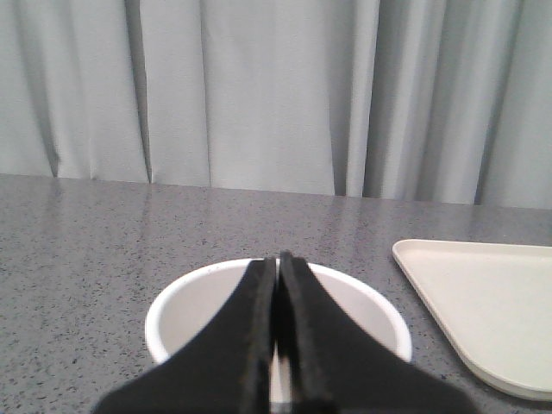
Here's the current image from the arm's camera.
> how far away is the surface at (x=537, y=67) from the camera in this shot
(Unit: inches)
about 24.5 inches
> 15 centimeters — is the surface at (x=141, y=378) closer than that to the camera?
yep
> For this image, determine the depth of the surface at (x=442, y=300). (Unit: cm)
about 34.7 centimeters
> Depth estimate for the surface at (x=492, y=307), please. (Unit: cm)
about 34.2 centimeters
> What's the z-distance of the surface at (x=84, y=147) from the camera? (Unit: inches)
about 24.4 inches
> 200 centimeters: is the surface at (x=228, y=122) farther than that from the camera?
nope
